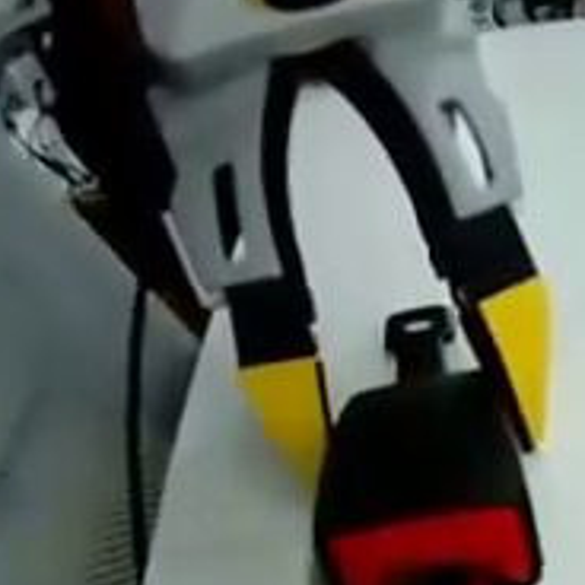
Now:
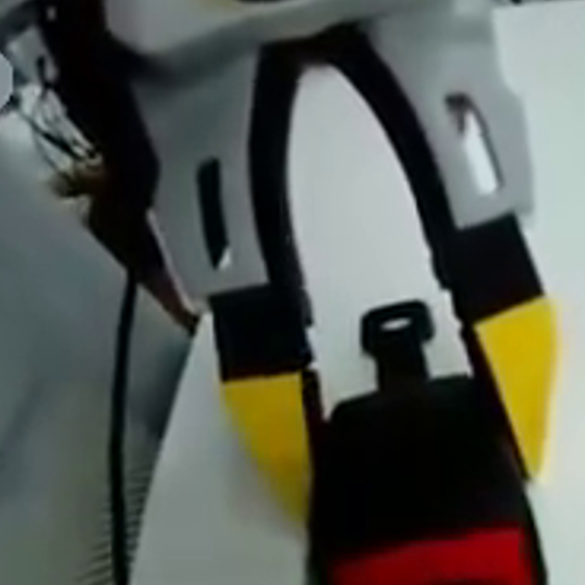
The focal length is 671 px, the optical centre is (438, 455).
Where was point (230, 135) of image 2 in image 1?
[244, 139]
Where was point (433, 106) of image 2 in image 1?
[429, 111]
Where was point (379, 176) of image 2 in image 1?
[372, 189]
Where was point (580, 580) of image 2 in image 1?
[580, 549]
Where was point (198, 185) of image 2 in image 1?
[214, 187]
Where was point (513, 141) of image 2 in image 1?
[501, 140]
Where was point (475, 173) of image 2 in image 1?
[469, 169]
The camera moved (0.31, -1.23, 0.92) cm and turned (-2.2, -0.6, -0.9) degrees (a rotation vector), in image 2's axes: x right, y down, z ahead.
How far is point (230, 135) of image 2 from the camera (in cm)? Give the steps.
In image 1: (244, 139)
Lens distortion: too large to triangulate
Estimated depth ≈ 14.4 cm
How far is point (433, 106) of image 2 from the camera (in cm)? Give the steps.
In image 1: (429, 111)
Lens distortion: too large to triangulate
Estimated depth ≈ 14.6 cm
